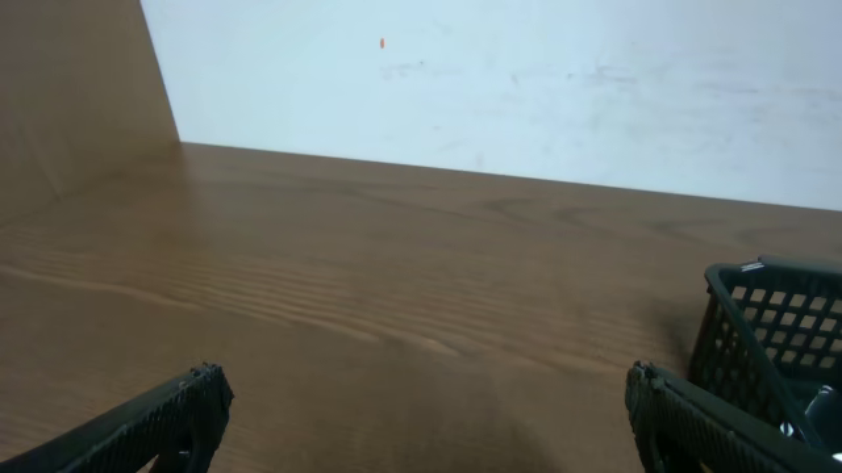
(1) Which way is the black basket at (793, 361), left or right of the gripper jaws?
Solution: Right
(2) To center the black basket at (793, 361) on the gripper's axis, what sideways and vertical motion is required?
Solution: Right: 264 mm; down: 140 mm
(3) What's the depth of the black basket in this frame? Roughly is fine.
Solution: 301 mm
